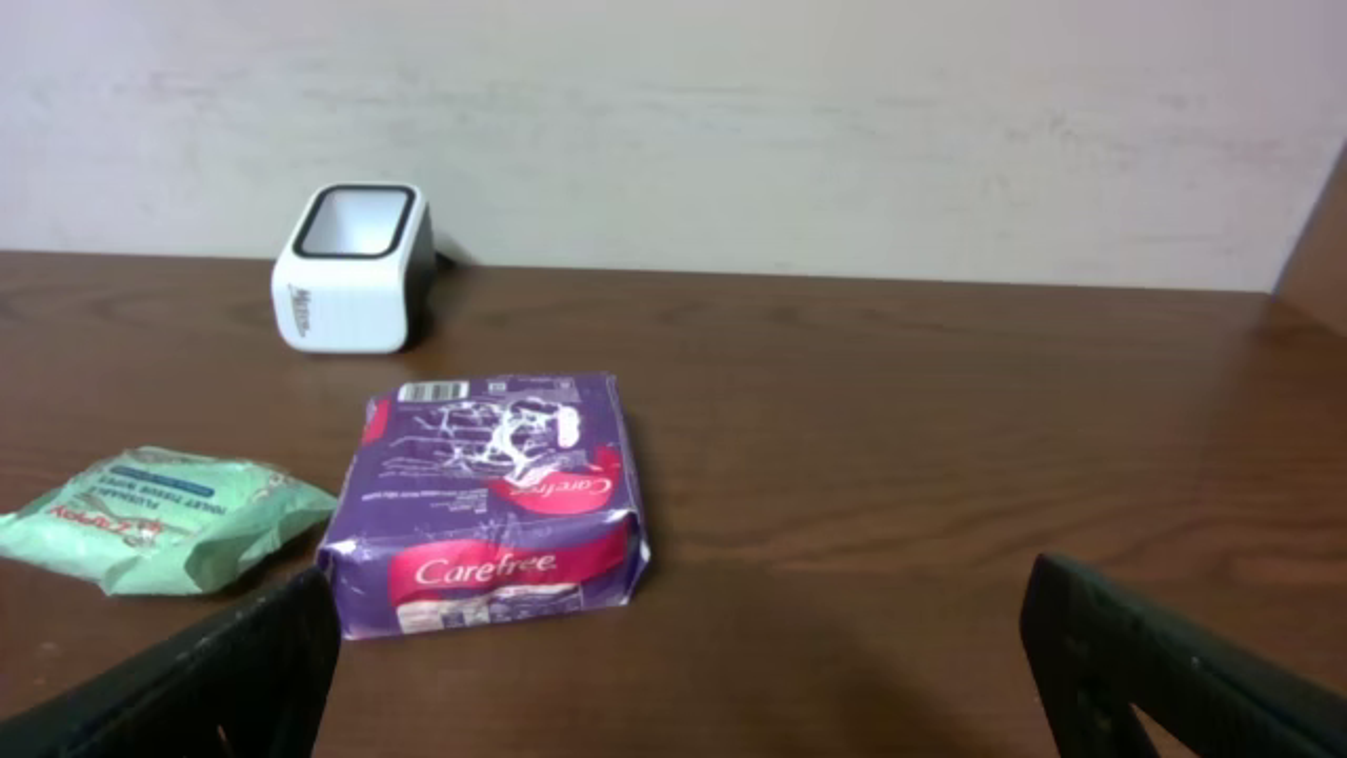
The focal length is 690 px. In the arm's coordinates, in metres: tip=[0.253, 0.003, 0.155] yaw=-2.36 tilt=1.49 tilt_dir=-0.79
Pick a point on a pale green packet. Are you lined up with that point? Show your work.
Pale green packet: at (165, 519)
Spot straight below the gripper: below the image
Error right in the image ≈ -0.215 m
Error up in the image ≈ 0.154 m
Image right, in the arm's axes = (cos(yaw), sin(yaw)) = (cos(-2.36), sin(-2.36)) = (-0.710, -0.704)
Image up, in the arm's axes = (-sin(yaw), cos(yaw)) = (0.704, -0.710)
Move = error right × image right + error up × image up = -0.215 × (-0.710, -0.704) + 0.154 × (0.704, -0.710) = (0.261, 0.042) m
New position = tip + move = (0.253, 0.003) + (0.261, 0.042) = (0.514, 0.045) m
Length of the move = √(0.261² + 0.042²) = 0.264 m
Lined up (within 0.02 m)? 0.264 ≥ 0.02, so no
